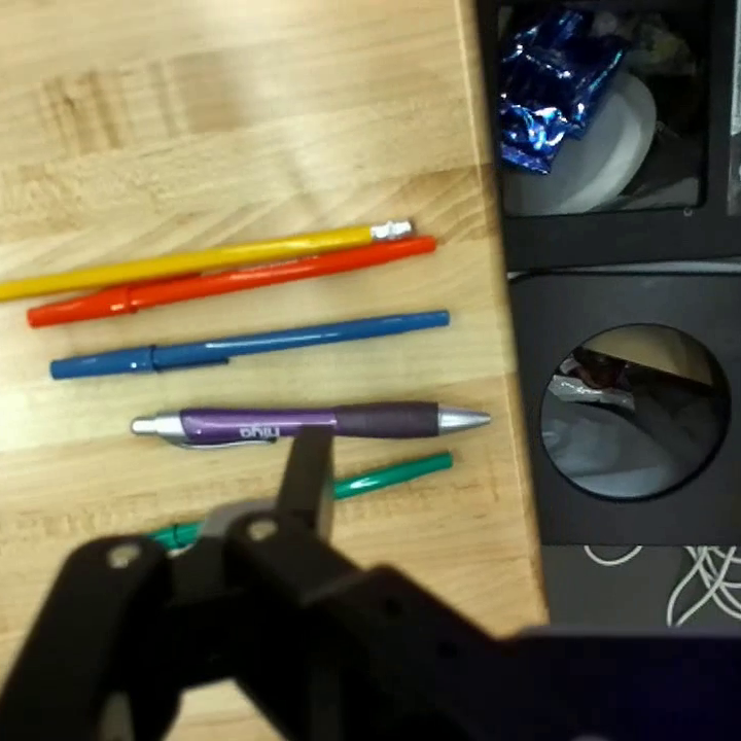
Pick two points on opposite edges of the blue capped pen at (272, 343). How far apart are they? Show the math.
True span ~ 15.2 cm
Edges: (51, 371), (449, 322)
Apparent span = sqrt((449 - 51)**2 + (371 - 322)**2) = 401 px
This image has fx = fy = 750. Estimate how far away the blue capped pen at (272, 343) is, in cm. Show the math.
Distance = focal length * true span / apparent span = 750 * 15.2 / 401 = 28.4 cm
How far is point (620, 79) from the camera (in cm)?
73.8
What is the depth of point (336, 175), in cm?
27.4
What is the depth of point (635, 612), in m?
1.519
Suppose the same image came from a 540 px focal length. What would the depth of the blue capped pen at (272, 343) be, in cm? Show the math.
Distance = focal length * true span / apparent span = 540 * 15.2 / 401 = 20.5 cm
